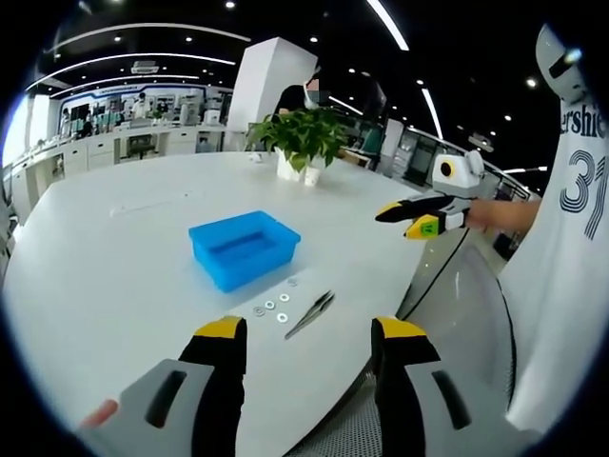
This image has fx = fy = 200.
which one is more distant pixel <427, 96> or pixel <397, 192> Answer: pixel <427, 96>
What's the depth of pixel <308, 291> in this frame, in metres? Roughly is fine. Just the number. Answer: 0.3
Is pixel <372, 188> farther from the camera than pixel <223, 303>, or is it the other way around? Answer: pixel <372, 188>
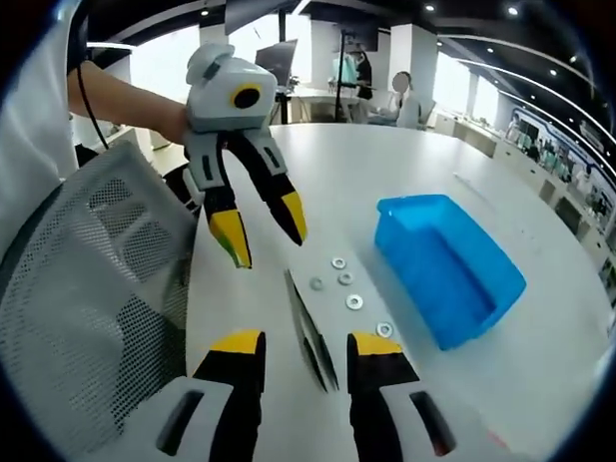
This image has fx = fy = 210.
which one is more distant pixel <255, 138> or pixel <403, 109> Answer: pixel <403, 109>
What's the depth of pixel <478, 250> in this frame, in metres? Roughly is fine. Just the number. Answer: 0.2
Is pixel <465, 343> farther from the camera than pixel <320, 403>, or is it the other way around? Answer: pixel <465, 343>
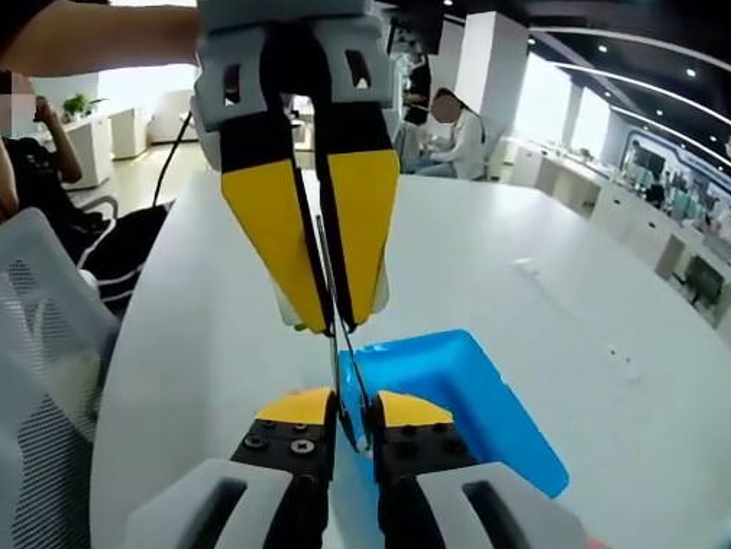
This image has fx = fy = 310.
which one is more distant pixel <115, 204> or pixel <571, 71> Answer: pixel <571, 71>
What's the depth of pixel <408, 220> in this frame, in metres? Roughly is fine. Just the number. Answer: 0.6
Is pixel <614, 204> farther from the camera than pixel <510, 352>, or is it the other way around? Answer: pixel <614, 204>
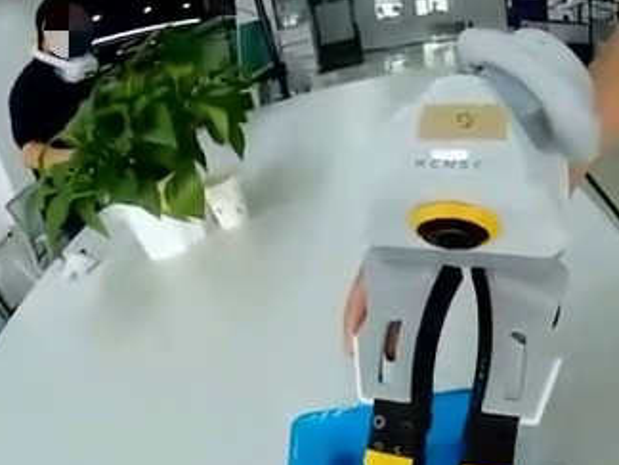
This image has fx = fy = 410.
which one is more distant pixel <438, 127> or pixel <279, 217> Answer: pixel <279, 217>
What's the depth of pixel <199, 79> in this frame, in metres? Roughly is fine. Just the number. Answer: 0.5
Is pixel <354, 232> farther from the camera than pixel <375, 280>, or is it the other way around? Answer: pixel <354, 232>
